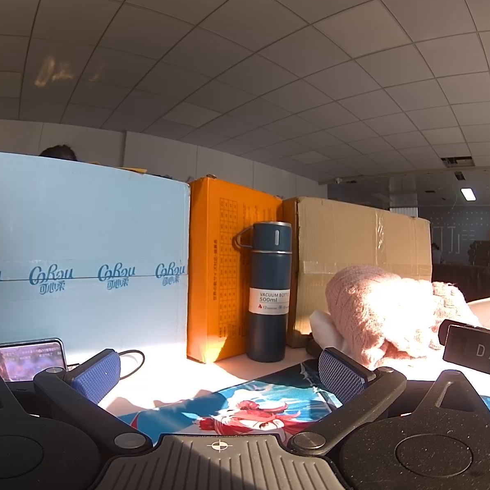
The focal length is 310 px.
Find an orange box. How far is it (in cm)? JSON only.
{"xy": [220, 273], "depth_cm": 46.7}
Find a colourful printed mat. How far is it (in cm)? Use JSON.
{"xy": [253, 408], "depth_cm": 30.6}
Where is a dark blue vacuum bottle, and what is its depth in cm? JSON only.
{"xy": [267, 294], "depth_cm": 46.3}
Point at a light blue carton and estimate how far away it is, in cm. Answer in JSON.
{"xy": [35, 273], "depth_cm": 28.6}
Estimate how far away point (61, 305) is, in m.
0.31
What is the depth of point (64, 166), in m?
0.30
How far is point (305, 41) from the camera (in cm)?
183.9
